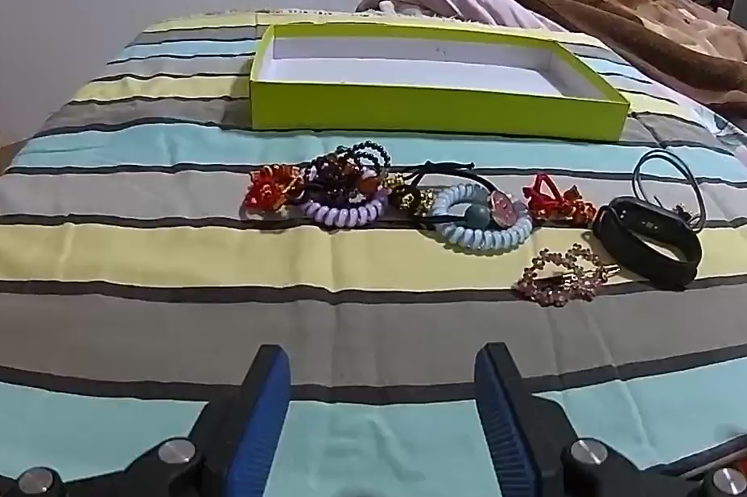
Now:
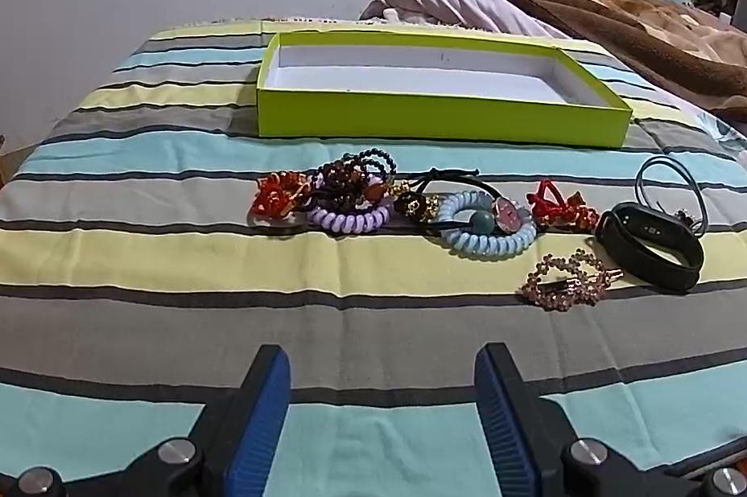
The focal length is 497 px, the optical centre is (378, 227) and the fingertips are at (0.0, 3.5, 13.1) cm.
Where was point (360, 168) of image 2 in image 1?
[353, 161]
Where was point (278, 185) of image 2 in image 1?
[271, 178]
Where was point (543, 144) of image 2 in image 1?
[539, 137]
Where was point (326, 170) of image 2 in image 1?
[319, 162]
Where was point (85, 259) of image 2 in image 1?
[76, 253]
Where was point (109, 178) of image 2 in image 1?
[102, 171]
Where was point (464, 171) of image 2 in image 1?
[459, 164]
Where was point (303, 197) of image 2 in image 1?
[296, 190]
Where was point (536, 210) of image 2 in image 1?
[532, 204]
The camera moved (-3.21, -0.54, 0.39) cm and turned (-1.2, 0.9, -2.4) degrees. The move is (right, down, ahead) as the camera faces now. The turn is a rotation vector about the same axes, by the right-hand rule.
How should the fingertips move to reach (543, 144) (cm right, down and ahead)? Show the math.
Match in image 1: (539, 137)
Lens distortion: too large to triangulate
Depth ≈ 34.9 cm
Right of the camera ≈ 12.2 cm
Down from the camera ≈ -6.2 cm
From the fingertips = (right, down, depth) − fingertips = (12.2, -6.2, 34.9) − (0.0, 3.5, 13.1) = (12.2, -9.7, 21.8) cm
Is that point where the fingertips would close? no
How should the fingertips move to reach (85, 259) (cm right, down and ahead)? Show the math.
Match in image 1: (76, 253)
Lens distortion: too large to triangulate
Depth ≈ 21.8 cm
Right of the camera ≈ -14.7 cm
Down from the camera ≈ 1.6 cm
From the fingertips = (right, down, depth) − fingertips = (-14.7, 1.6, 21.8) − (0.0, 3.5, 13.1) = (-14.7, -1.9, 8.7) cm
Is that point where the fingertips would close? no
